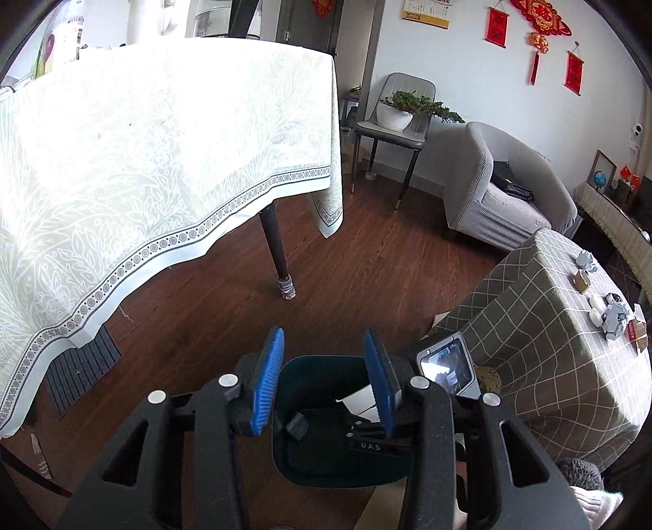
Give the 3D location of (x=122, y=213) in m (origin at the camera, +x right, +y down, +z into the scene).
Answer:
(-0.218, -0.061, 0.200)

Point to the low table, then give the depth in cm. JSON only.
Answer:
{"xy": [529, 326], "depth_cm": 26.5}

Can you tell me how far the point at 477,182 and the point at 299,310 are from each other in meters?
0.947

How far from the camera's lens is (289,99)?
1.087 feet

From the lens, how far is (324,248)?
3.498 feet

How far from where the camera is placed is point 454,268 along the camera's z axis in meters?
1.085

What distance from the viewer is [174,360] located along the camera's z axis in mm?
611

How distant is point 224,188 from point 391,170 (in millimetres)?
1691

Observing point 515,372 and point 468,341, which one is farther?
point 468,341

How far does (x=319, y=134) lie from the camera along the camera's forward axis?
1.385ft

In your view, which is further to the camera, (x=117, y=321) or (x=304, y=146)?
(x=117, y=321)

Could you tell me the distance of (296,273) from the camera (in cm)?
93.5

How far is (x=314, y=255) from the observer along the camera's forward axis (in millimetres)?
1024

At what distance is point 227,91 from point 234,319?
0.665 meters

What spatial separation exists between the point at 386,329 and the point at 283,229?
0.639 m

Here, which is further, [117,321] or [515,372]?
[117,321]

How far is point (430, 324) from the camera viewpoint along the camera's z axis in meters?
0.827

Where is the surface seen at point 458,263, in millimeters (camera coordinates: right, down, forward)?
(668, -35, 1117)
